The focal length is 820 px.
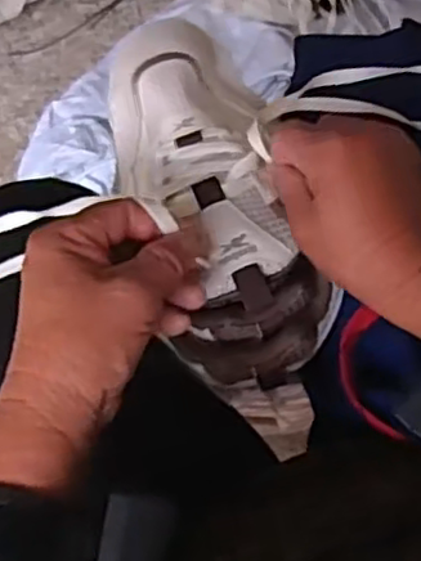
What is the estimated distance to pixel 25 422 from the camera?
341 millimetres

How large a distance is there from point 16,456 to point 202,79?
26.0 centimetres

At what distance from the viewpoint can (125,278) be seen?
0.364m

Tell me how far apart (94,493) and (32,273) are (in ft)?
0.324

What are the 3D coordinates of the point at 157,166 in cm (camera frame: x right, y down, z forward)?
(-3.0, -6.7, 47.1)

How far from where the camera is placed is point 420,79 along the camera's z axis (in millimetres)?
459

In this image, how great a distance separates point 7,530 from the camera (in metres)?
0.332

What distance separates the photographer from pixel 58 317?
0.357m

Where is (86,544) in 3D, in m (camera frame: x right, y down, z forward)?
(-0.050, 0.107, 0.345)

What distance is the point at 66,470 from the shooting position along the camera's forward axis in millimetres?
342

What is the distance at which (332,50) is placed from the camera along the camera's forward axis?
54.0cm

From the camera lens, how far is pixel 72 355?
35.2 cm

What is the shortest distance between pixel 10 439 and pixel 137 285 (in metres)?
0.082

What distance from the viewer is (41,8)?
0.993m

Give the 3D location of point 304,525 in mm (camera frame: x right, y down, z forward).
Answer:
(38, 98, 337)
